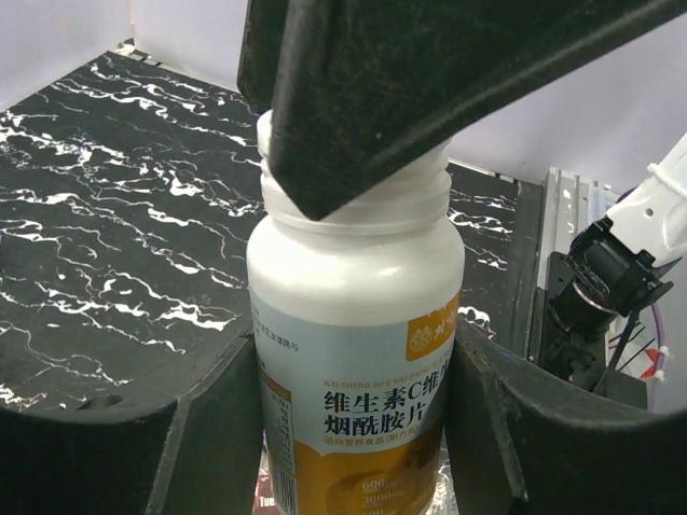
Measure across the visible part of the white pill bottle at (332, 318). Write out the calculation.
Actual span ≈ 4.5 cm
Edge pixels: (251, 311), (456, 329)
Span in pixels = √((456 - 251)² + (329 - 311)²) = 206 px
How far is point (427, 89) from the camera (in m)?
0.06
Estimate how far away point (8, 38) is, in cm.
61.0
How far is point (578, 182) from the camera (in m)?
0.72
